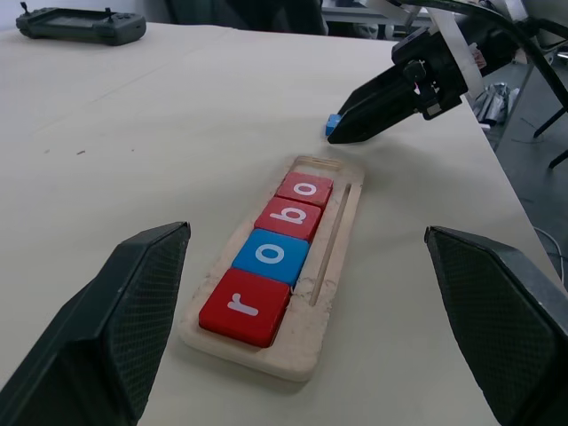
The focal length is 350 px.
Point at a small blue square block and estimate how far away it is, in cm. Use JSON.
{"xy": [271, 255], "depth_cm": 18.6}
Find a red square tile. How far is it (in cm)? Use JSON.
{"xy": [243, 310], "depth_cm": 15.7}
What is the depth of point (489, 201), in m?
0.258
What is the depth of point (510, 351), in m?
0.066
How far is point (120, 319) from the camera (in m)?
0.061
